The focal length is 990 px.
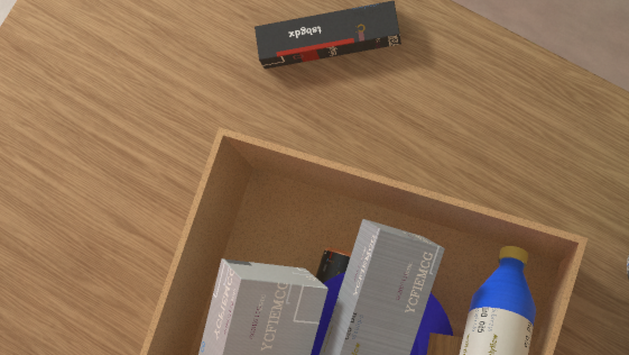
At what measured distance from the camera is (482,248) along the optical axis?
116.4 centimetres

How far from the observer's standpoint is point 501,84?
120.3cm

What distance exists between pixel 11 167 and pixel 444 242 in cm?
55.8

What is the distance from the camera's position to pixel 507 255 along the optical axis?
41.31 inches

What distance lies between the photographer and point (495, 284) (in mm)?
1019

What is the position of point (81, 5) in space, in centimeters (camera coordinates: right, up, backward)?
(-30.4, 22.4, -130.0)

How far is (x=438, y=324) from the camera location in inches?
43.07

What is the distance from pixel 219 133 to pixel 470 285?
0.348 metres

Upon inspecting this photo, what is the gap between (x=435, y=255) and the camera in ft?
3.275

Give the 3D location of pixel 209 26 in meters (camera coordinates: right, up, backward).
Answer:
(-0.134, 0.192, -1.270)

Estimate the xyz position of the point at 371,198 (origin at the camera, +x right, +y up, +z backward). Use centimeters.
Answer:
(6.7, -2.4, -114.8)

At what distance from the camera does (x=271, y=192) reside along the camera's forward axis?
3.977ft

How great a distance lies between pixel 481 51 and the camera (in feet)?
3.986

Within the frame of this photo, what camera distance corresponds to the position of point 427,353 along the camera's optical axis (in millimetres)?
1050
